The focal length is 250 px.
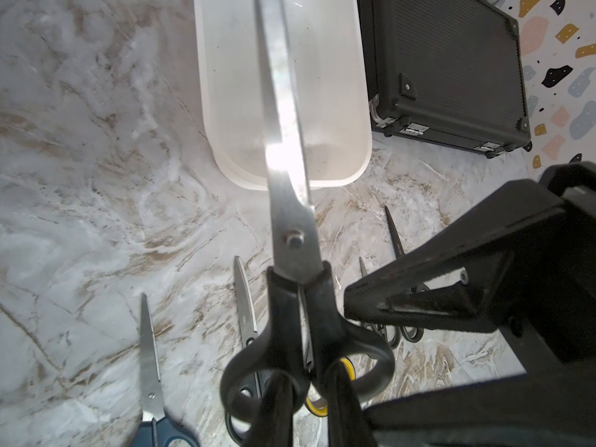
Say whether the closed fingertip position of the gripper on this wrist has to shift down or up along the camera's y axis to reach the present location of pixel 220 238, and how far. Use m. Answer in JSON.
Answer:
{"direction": "up", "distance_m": 0.039}

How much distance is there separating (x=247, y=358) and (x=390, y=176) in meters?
0.319

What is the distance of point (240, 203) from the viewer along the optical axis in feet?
0.871

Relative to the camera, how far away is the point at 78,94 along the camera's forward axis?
22.6cm

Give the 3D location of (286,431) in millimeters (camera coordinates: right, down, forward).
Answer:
(-3, 49, 61)

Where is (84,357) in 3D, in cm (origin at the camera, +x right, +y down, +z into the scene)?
(-16.9, 9.9, 20.5)

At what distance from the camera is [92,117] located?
0.228 meters

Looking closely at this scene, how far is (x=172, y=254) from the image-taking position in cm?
23.7

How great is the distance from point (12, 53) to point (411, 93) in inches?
14.31

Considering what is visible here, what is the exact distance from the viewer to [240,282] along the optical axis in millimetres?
254

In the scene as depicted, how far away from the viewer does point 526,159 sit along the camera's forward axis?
0.516 meters

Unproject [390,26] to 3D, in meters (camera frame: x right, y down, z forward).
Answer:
(0.108, -0.213, 0.292)

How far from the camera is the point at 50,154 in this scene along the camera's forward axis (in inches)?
8.43

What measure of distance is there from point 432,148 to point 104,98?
40.9 cm

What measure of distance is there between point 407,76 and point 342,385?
1.058 ft

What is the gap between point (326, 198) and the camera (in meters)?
0.305

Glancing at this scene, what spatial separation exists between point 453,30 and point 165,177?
39.9 centimetres

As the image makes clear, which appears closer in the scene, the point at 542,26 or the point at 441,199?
the point at 441,199

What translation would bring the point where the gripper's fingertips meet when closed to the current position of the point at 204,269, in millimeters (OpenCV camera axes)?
(-94, -11, 152)

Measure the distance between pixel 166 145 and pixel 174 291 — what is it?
0.422 ft

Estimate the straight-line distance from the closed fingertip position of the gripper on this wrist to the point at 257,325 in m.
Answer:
0.175

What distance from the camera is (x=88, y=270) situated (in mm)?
213

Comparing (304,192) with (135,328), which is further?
(135,328)

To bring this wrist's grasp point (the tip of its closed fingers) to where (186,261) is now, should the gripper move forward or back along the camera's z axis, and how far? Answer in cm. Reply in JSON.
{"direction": "forward", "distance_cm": 14.7}

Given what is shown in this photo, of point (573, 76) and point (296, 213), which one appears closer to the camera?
point (296, 213)

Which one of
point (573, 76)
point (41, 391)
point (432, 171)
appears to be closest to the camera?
point (41, 391)

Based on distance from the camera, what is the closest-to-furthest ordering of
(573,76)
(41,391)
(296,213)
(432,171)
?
1. (296,213)
2. (41,391)
3. (432,171)
4. (573,76)
